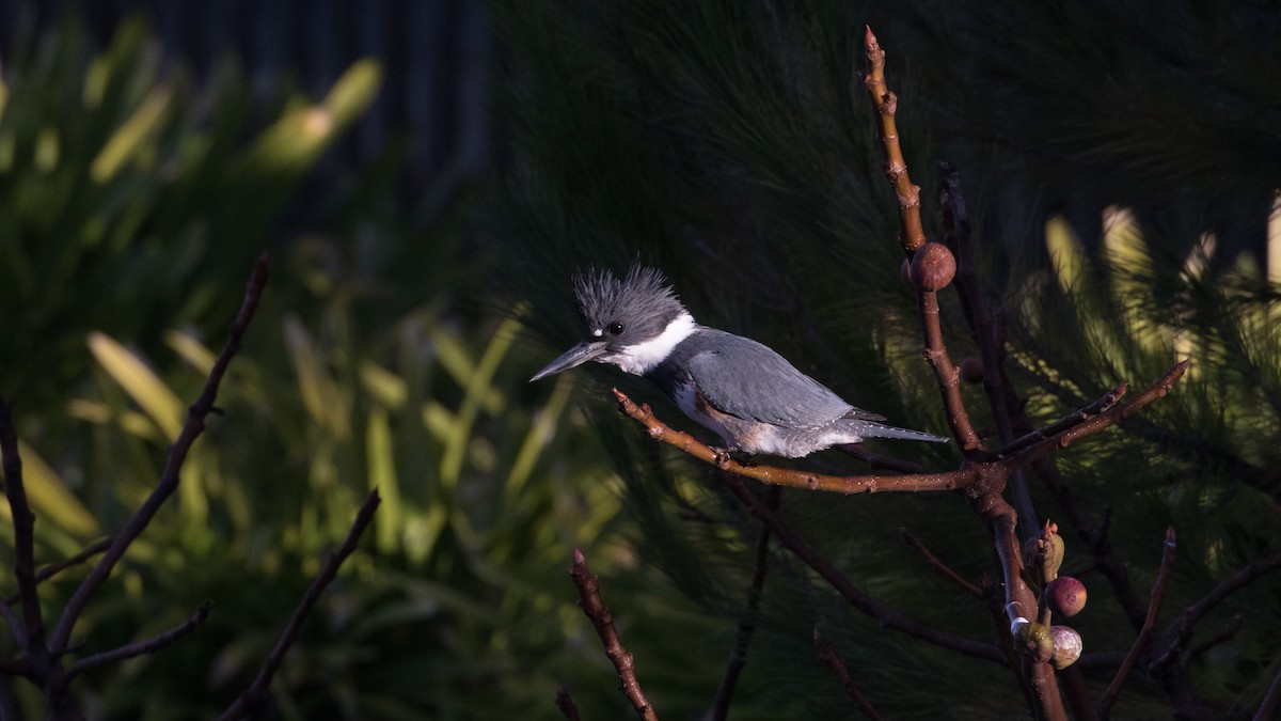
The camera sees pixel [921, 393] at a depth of 1.8 m.
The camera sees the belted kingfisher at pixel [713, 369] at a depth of 1.4 m.
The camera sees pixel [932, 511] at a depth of 2.0 m.
